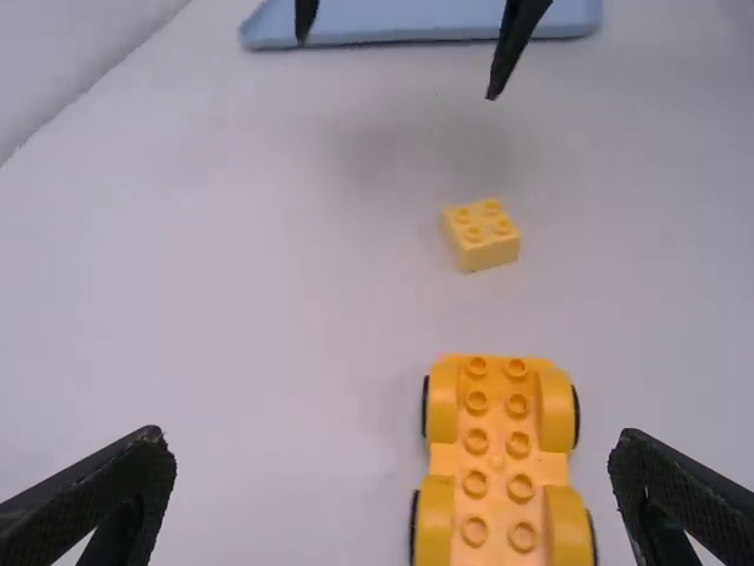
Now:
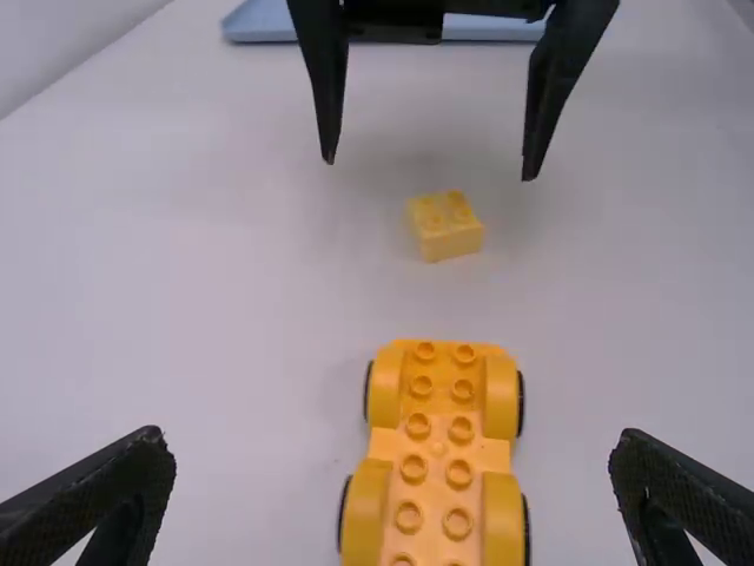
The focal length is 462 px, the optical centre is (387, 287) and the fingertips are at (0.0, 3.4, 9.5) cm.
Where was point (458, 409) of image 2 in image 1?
[515, 424]
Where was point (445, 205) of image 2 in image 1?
[483, 215]
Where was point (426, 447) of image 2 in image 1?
[485, 461]
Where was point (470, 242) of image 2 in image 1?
[509, 252]
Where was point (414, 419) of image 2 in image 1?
[472, 434]
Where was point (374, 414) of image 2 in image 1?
[432, 430]
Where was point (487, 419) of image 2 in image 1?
[544, 433]
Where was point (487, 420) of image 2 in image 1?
[544, 434]
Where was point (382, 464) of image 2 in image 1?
[445, 479]
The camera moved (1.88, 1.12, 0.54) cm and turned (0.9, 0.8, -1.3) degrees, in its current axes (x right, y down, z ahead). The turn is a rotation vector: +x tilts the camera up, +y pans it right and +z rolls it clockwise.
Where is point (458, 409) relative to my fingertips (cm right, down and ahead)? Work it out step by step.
Match in image 1: (515, 424)
Lens distortion: small
With the camera's turn undone = (515, 424) rotated by (-0.9, -0.8, 1.3) degrees = (505, 434)
Parallax in x = 505 - 458 = 47 px
Pixels from centre = 505 - 387 = 118 px
Depth = (focal length * move right - pixels from centre * move ahead) / parallax = (462 * 1.88 - 118 * 0.54) / 47 = (868.56 - 63.72) / 47 = 804.84 / 47 = 17.1 cm
Right of the camera = (x - centre x) * depth / focal length = (458 - 387) * 17.1 / 462 = 2.6 cm
Down from the camera = (y - centre y) * depth / focal length = (409 - 287) * 17.1 / 462 = 4.5 cm
Offset = (right, down, depth) - fingertips = (2.6, 4.5, 17.1) - (0.0, 3.4, 9.5) = (2.6, 1.1, 7.6) cm
Between the fingers? no
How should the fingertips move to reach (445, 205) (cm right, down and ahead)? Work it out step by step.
Match in image 1: (483, 215)
Lens distortion: small
With the camera's turn undone = (483, 215) rotated by (-0.9, -0.8, 1.3) degrees = (478, 225)
Parallax in x = 478 - 445 = 33 px
Pixels from centre = 478 - 387 = 91 px
Depth = (focal length * move right - pixels from centre * move ahead) / parallax = (462 * 1.88 - 91 * 0.54) / 33 = (868.56 - 49.14) / 33 = 819.42 / 33 = 24.8 cm
Right of the camera = (x - centre x) * depth / focal length = (445 - 387) * 24.8 / 462 = 3.1 cm
Down from the camera = (y - centre y) * depth / focal length = (205 - 287) * 24.8 / 462 = -4.4 cm
Offset = (right, down, depth) - fingertips = (3.1, -4.4, 24.8) - (0.0, 3.4, 9.5) = (3.1, -7.8, 15.3) cm
Between the fingers? no
